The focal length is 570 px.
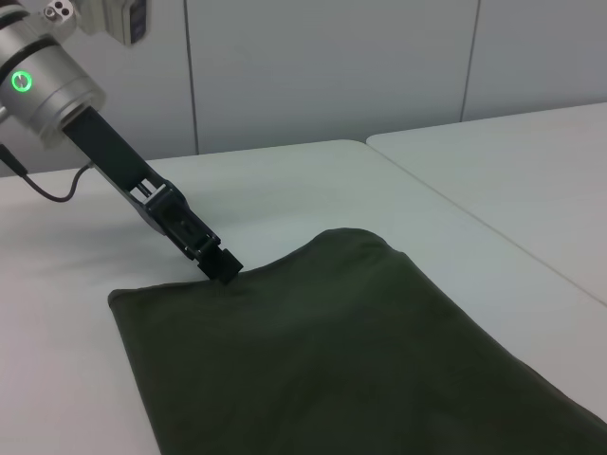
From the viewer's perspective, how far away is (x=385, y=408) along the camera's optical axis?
343 millimetres

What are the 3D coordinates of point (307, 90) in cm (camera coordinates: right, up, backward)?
(-0.2, 18.8, -78.1)

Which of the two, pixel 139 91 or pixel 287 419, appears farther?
pixel 139 91

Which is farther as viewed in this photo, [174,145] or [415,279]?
[174,145]

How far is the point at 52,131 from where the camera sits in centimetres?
37.5

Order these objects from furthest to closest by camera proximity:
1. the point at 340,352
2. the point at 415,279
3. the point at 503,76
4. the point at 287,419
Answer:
the point at 503,76 → the point at 415,279 → the point at 340,352 → the point at 287,419

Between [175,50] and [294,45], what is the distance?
0.151 metres

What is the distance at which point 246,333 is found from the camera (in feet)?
1.308

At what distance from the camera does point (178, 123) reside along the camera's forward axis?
29.27 inches

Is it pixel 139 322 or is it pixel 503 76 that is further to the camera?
pixel 503 76

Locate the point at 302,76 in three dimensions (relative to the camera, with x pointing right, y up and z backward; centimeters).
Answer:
(-1.0, 20.4, -77.0)

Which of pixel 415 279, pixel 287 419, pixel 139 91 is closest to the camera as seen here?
pixel 287 419

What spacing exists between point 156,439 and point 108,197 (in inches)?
13.64

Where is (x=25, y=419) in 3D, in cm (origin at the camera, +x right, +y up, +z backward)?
(-16.6, -11.2, -34.0)

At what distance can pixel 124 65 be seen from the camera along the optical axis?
0.690m

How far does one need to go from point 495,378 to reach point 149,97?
53.6cm

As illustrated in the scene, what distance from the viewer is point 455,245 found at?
20.81 inches

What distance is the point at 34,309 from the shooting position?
0.435 m

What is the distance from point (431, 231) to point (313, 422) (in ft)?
0.884

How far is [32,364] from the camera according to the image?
382 millimetres

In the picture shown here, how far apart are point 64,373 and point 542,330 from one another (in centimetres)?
32.9

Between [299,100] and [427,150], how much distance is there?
186 millimetres

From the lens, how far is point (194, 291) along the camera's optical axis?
44.6 cm
